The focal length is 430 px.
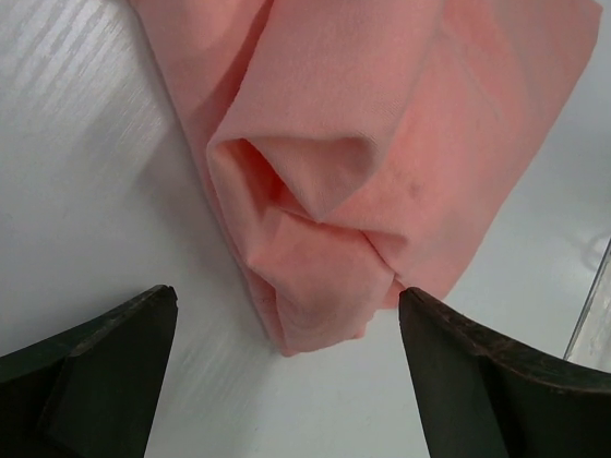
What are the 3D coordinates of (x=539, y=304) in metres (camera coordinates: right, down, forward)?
(0.196, 0.064, 0.354)

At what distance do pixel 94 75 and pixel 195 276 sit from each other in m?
0.07

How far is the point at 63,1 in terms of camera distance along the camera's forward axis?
0.407ft

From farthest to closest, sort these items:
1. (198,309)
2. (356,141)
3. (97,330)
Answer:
1. (198,309)
2. (356,141)
3. (97,330)

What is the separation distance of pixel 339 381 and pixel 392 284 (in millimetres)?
63

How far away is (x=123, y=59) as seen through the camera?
0.14 m

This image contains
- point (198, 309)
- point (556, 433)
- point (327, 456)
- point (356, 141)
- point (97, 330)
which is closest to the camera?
point (556, 433)

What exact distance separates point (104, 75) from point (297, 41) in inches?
2.44

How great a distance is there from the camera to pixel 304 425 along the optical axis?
0.678 feet

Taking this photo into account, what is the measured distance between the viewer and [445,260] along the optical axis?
20.9cm

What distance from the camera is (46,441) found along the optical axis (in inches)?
2.85

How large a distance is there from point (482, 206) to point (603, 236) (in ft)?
0.99

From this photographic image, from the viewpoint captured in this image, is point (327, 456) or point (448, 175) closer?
point (448, 175)

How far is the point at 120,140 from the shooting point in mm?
138

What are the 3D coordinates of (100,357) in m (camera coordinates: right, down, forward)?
(-0.045, 0.028, 0.092)

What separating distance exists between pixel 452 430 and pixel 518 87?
172 mm

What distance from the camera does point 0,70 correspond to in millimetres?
117

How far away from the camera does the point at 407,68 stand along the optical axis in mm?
122

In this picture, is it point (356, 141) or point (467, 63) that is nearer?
point (356, 141)

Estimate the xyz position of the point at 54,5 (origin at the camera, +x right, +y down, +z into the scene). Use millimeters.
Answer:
(-72, -64, 123)

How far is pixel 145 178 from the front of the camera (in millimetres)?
145

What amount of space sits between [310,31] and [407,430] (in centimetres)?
23.8

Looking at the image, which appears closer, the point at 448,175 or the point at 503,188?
the point at 448,175
